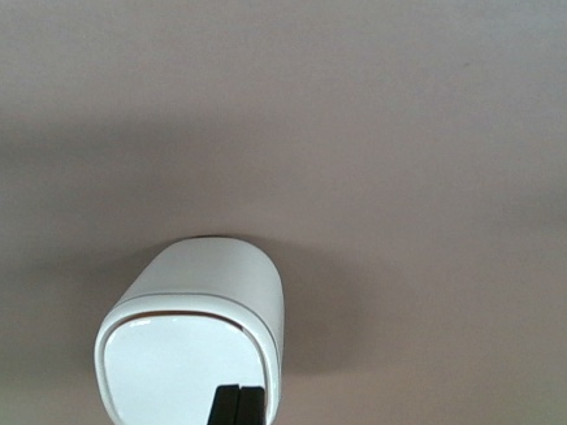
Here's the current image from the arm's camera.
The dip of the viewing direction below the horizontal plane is 69°.
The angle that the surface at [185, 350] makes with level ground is 2°.
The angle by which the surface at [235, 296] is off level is 86°.
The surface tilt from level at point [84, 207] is 0°.
